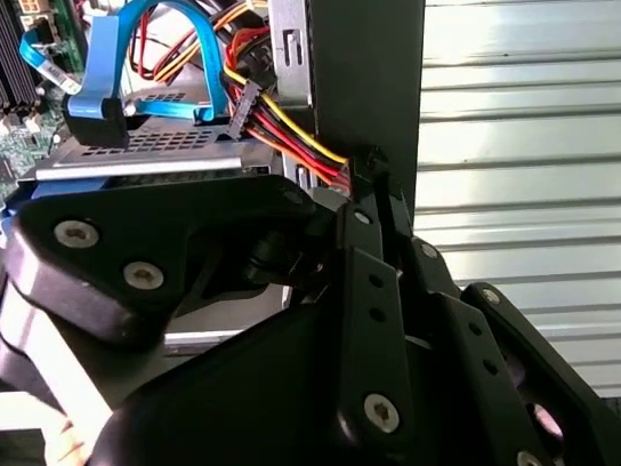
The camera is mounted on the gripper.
Operator: Which of these is closer to the viewer: the surface at (143, 240) or the disk at (154, 146)?
Robot: the surface at (143, 240)
Operator: Depth to the surface at (466, 17), please. A rough figure will do.
Robot: 29 cm
Operator: What's the distance from my viewpoint to the surface at (172, 168)? A rough figure will do.
Robot: 19 cm
Operator: How much further away from here is the surface at (142, 89) than the surface at (345, 146)? A rough figure will do.
Robot: 14 cm
Operator: How far into the scene is the surface at (589, 242), counting from the camera? A rough figure will do.
Robot: 39 cm
Operator: Estimate how far from the lens the surface at (586, 64) is. A rough figure will do.
Robot: 31 cm
Operator: Q: distance between the disk at (154, 146) and the surface at (172, 168)? A rough figure will do.
Robot: 3 cm
